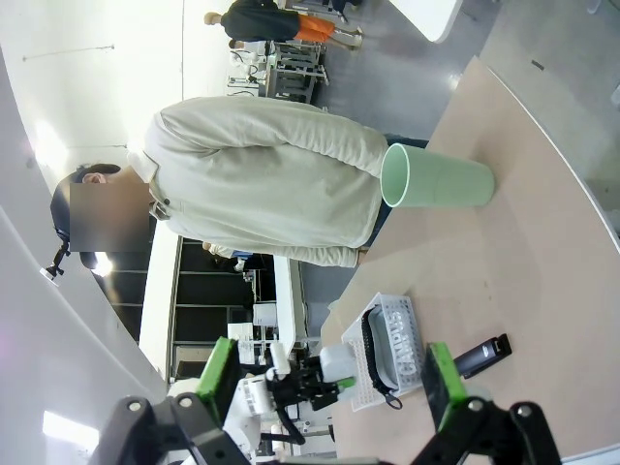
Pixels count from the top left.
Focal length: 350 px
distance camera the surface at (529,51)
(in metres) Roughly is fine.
1.23 m.
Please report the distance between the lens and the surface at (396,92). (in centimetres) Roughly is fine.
256 cm.
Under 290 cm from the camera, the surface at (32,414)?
Yes.
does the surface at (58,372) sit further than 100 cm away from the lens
Yes.
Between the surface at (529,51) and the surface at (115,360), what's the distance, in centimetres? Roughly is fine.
414 cm.
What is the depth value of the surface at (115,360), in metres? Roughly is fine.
3.08 m.
